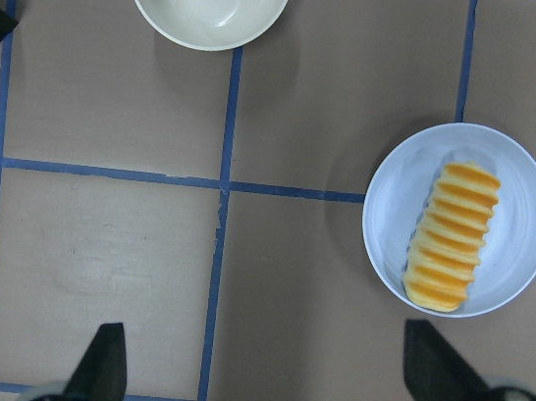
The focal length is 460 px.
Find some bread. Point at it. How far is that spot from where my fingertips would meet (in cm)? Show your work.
Where the fingertips would meet: at (261, 330), depth: about 16.0 cm
Bread: at (447, 241), depth: about 44.7 cm
Ahead = object depth - fingertip depth = 44.7 - 16.0 = 28.7 cm
Right of the fingertips: about 20.4 cm
Down from the fingertips: about 1.5 cm
Straight-line distance = sqrt(ahead^2 + right^2 + down^2) = sqrt(28.7^2 + 20.4^2 + 1.5^2) = 35.2 cm
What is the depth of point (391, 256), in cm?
48.3
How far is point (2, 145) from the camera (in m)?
0.48
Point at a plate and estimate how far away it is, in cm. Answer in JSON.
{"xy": [397, 194], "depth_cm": 48.6}
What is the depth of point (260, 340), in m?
0.49
